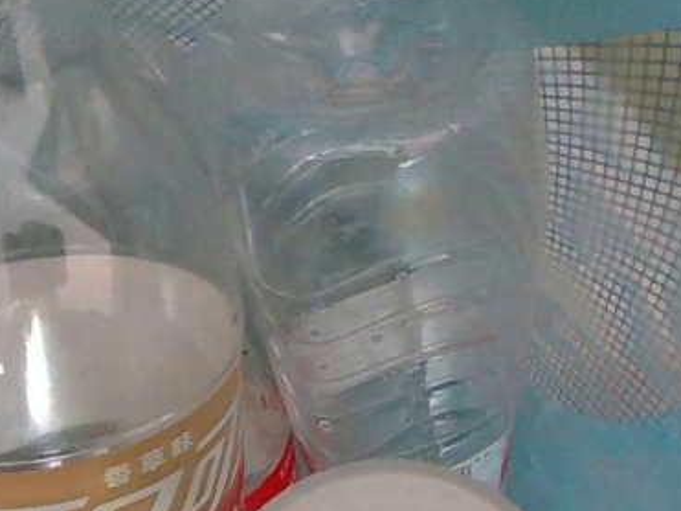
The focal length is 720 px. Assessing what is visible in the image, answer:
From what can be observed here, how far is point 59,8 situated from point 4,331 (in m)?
0.04

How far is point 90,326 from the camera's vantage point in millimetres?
102

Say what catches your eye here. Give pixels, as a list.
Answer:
- red-capped clear bottle [11, 331]
- ribbed clear bottle [380, 276]

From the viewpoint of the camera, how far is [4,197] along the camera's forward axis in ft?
0.33

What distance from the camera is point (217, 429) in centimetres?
11.8

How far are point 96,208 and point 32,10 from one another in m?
0.03

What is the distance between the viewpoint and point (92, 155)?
0.10m

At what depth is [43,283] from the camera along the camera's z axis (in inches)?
4.05

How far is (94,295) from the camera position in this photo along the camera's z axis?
0.338 feet

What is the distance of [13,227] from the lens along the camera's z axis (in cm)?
10.2

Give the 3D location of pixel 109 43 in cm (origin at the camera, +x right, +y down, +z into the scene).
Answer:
(-3.3, -3.0, 10.8)

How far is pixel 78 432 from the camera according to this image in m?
0.10

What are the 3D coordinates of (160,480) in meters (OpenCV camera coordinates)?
(-0.027, 0.034, 0.109)

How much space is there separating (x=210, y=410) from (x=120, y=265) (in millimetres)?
27
